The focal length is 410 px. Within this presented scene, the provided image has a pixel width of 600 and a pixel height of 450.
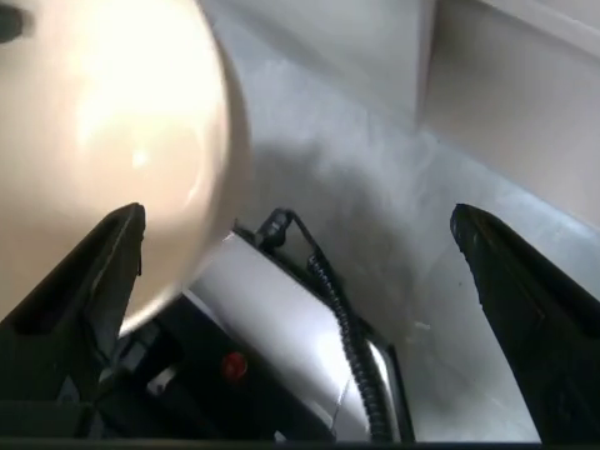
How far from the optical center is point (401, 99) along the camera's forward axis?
42.4 cm

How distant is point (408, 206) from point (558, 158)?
0.776 feet

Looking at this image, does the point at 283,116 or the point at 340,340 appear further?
the point at 283,116

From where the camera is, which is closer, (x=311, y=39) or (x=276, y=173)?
(x=311, y=39)

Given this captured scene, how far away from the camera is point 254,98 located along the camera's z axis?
0.70 m

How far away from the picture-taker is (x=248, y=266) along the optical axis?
449 mm

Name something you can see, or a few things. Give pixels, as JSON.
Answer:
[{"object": "bowl", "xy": [60, 138]}]

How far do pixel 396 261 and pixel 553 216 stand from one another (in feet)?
0.71

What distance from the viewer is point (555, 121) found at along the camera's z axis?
42.4cm

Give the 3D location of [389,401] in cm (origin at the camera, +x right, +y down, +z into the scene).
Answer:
(8.6, 17.2, 40.5)

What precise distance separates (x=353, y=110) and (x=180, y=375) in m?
0.47

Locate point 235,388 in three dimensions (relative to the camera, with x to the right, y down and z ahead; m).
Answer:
(-0.074, 0.185, 0.461)

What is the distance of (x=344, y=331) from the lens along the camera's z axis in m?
0.41

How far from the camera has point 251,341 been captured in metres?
0.45

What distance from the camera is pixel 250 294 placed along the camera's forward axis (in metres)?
0.45

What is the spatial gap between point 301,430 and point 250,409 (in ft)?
0.21

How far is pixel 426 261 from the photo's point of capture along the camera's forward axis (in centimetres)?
63.4

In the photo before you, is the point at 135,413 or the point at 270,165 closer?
the point at 135,413
